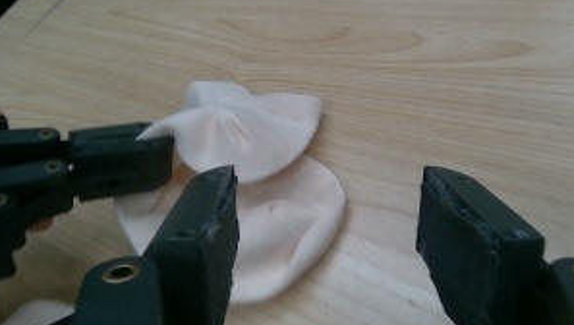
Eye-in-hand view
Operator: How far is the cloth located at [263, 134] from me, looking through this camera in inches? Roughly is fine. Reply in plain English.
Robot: Along the camera's viewing axis, the cloth located at [263, 134] is 7 inches out.
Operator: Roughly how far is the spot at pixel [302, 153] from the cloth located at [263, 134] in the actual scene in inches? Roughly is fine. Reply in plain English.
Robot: The spot at pixel [302, 153] and the cloth located at [263, 134] are 1 inch apart.
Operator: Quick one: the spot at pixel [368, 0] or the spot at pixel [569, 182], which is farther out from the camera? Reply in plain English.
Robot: Seen from the camera, of the spot at pixel [569, 182] and the spot at pixel [368, 0] the further one is the spot at pixel [368, 0].
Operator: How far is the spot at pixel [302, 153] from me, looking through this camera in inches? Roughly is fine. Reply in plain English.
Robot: The spot at pixel [302, 153] sits 8 inches from the camera.
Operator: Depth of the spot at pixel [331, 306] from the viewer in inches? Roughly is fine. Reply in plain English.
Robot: In camera coordinates, the spot at pixel [331, 306] has a depth of 6 inches.
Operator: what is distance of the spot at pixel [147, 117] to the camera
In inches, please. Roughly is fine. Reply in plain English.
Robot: From where the picture was taken, the spot at pixel [147, 117] is about 10 inches away.
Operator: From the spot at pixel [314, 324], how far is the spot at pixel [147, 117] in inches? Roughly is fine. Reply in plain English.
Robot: distance from the spot at pixel [314, 324] to the spot at pixel [147, 117] is roughly 7 inches
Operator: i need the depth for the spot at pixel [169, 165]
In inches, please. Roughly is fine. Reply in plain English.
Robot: The distance from the camera to the spot at pixel [169, 165] is 7 inches.
